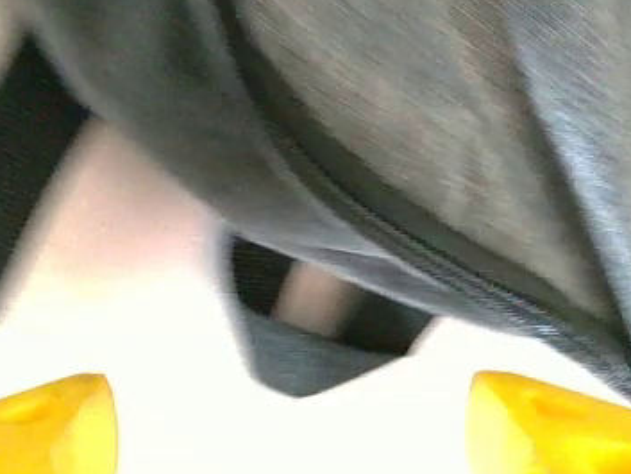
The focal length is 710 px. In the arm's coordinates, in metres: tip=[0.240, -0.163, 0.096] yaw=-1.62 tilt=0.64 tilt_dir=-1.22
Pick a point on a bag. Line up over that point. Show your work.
Bag: pixel (471, 4)
Spot straight below the gripper: (87, 240)
Offset right in the image ≈ 0.063 m
Offset up in the image ≈ 0.052 m
Image right, in the arm's axes = (cos(yaw), sin(yaw)) = (cos(-1.62), sin(-1.62)) = (-0.049, -0.999)
Image up, in the arm's axes = (-sin(yaw), cos(yaw)) = (0.999, -0.049)
Move = offset right × image right + offset up × image up = 0.063 × (-0.049, -0.999) + 0.052 × (0.999, -0.049) = (0.049, -0.065) m
Target = tip + move = (0.240, -0.163) + (0.049, -0.065) = (0.289, -0.228) m
Length of the move = √(0.049² + (-0.065)²) = 0.081 m
Lined up before the move (within 0.02 m)? 0.081 ≥ 0.02, so no
